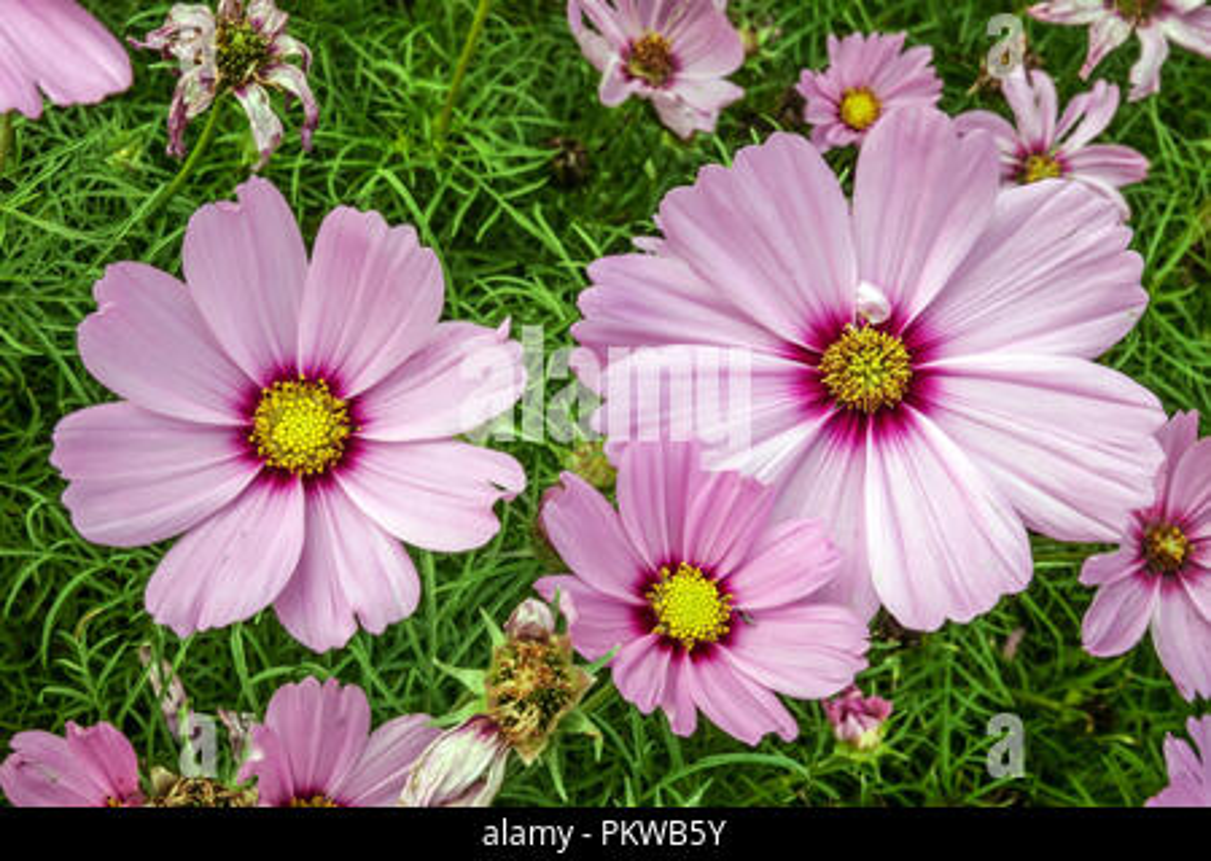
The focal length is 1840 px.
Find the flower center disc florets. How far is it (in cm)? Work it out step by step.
Position in the image: (300, 426)
Opposite edges: (257, 413), (345, 442)
Size in the image = √((345 - 257)² + (442 - 413)²) = 93 px
True size ≈ 1.4 cm
Distance = focal length · true size / size in the image = 1840 · 1.4 / 93 = 27.7 cm
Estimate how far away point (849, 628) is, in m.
0.26
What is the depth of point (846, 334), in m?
0.27
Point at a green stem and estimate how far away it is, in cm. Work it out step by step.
Position in the image: (168, 186)
Opposite edges: (98, 265), (222, 100)
Size in the image = √((222 - 98)² + (265 - 100)²) = 206 px
True size ≈ 3.4 cm
Distance = focal length · true size / size in the image = 1840 · 3.4 / 206 = 30.4 cm
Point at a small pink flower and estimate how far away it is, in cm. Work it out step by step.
Position in the image: (289, 421)
Opposite edges: (57, 431), (515, 399)
Size in the image = √((515 - 57)² + (431 - 399)²) = 459 px
True size ≈ 6.7 cm
Distance = focal length · true size / size in the image = 1840 · 6.7 / 459 = 26.9 cm
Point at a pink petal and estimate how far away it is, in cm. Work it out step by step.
Position in the image: (1056, 437)
Opposite edges: (935, 367), (1150, 493)
Size in the image = √((1150 - 935)² + (493 - 367)²) = 249 px
True size ≈ 3.6 cm
Distance = focal length · true size / size in the image = 1840 · 3.6 / 249 = 26.6 cm
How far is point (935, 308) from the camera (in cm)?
27.2
